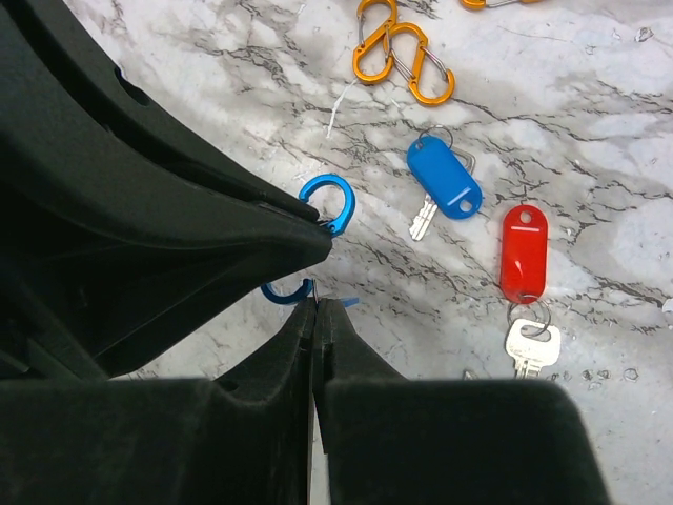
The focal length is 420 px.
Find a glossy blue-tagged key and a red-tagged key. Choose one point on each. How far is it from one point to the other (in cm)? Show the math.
Glossy blue-tagged key: at (449, 184), depth ≈ 21.1 cm
Red-tagged key: at (524, 225), depth ≈ 20.3 cm
Gap in the image plane ≈ 4.1 cm
Depth gap = 21.1 − 20.3 = 0.8 cm
Straight-line distance = √(gap in the image plane² + depth gap²) = √(4.1² + 0.8²) = 4.2 cm
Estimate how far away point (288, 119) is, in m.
0.238
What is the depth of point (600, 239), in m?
0.200
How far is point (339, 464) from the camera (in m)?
0.031
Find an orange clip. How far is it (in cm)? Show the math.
Position in the image: (412, 74)
Edges: (404, 74), (432, 54)
Size in pixels = √((432 − 404)² + (74 − 54)²) = 34 px
True size ≈ 1.9 cm
Distance from the camera = focal length × true size ÷ size in pixels = 420 × 1.9 ÷ 34 = 23.5 cm
